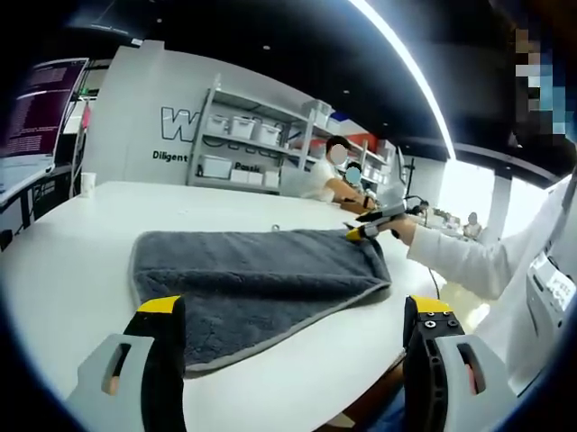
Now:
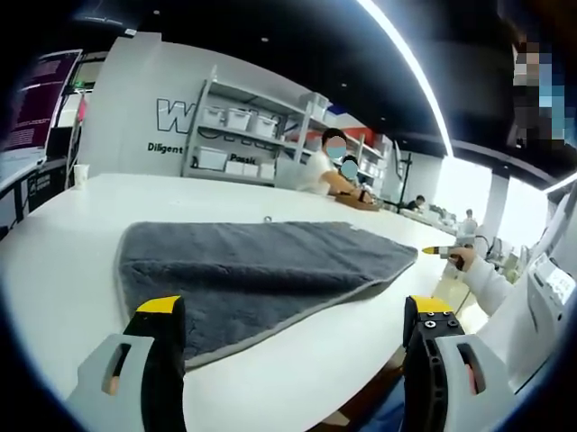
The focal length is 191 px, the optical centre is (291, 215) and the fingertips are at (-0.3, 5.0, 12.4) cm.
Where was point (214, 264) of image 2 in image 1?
[227, 272]
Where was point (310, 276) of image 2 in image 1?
[319, 282]
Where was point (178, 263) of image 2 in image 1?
[193, 271]
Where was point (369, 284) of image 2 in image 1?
[376, 288]
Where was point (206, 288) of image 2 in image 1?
[222, 295]
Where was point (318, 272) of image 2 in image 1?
[327, 277]
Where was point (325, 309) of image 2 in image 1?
[335, 313]
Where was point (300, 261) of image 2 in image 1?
[309, 267]
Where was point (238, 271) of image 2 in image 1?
[251, 278]
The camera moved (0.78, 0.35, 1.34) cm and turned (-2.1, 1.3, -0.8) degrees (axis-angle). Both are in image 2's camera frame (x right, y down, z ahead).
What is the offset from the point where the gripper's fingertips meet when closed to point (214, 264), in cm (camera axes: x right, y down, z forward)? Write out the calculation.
In image 1: (227, 272)
Lens distortion: small
Without the rotation = (227, 272) rotated by (2.1, -1.3, 0.8) degrees = (222, 264)
Shift in x = 222 - 214 = 8 px, too small to triangulate
Estimated depth ≈ 22.1 cm
Right of the camera ≈ -9.8 cm
Down from the camera ≈ 6.2 cm
From the fingertips = (right, down, depth) - fingertips = (-9.8, 6.2, 22.1) - (-0.3, 5.0, 12.4) = (-9.5, 1.2, 9.7) cm
Would closing now pinch that exact spot? no
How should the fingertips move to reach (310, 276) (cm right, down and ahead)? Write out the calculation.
In image 1: (319, 282)
Lens distortion: small
Without the rotation = (319, 282) rotated by (2.1, -1.3, 0.8) degrees = (313, 274)
Shift in x = 313 - 310 = 3 px, too small to triangulate
Estimated depth ≈ 24.8 cm
Right of the camera ≈ 2.5 cm
Down from the camera ≈ 8.3 cm
From the fingertips = (right, down, depth) - fingertips = (2.5, 8.3, 24.8) - (-0.3, 5.0, 12.4) = (2.8, 3.3, 12.4) cm
Would closing now pinch that exact spot? no
